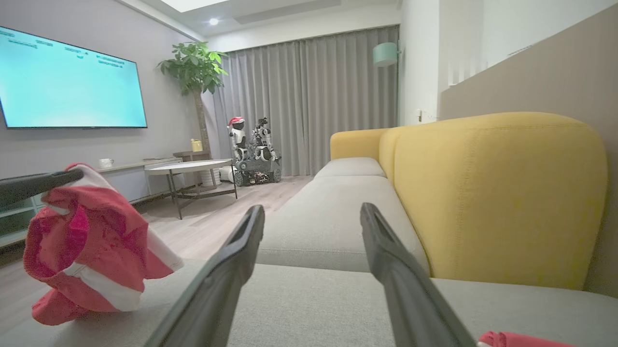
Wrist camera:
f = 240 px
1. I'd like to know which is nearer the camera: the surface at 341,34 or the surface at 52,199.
the surface at 52,199
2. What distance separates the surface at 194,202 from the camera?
8.8ft
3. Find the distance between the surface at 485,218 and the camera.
1.7ft
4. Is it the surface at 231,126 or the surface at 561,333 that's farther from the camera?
the surface at 231,126
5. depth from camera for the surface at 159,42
9.7ft
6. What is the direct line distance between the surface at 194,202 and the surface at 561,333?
9.5ft
